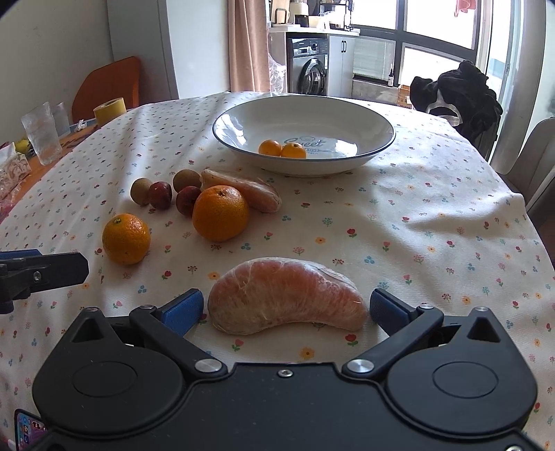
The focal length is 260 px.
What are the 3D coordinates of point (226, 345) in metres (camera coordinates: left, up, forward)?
(0.033, -0.066, 0.134)

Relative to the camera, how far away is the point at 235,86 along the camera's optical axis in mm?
1151

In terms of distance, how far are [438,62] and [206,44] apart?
2333 mm

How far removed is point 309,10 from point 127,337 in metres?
3.059

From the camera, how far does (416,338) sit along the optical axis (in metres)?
0.066

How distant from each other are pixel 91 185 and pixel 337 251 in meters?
0.305

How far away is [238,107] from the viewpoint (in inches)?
12.45

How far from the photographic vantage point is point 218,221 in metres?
0.178

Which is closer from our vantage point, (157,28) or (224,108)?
(224,108)

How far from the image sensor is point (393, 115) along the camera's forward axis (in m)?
0.416

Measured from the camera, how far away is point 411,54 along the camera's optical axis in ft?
6.570

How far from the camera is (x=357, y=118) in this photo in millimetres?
315

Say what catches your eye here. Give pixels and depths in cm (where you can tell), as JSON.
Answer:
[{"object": "peeled pomelo segment", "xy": [288, 295], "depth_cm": 14.1}, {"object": "white bowl", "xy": [382, 139]}, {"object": "counter", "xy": [434, 208], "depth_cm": 21.8}, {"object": "lone orange", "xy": [126, 238], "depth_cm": 16.0}]

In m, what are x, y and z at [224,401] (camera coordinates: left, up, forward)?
(0.013, -0.036, 0.045)

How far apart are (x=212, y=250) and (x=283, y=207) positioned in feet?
0.235

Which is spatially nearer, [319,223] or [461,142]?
[319,223]

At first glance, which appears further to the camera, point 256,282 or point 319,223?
point 319,223

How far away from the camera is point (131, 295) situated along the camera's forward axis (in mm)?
156
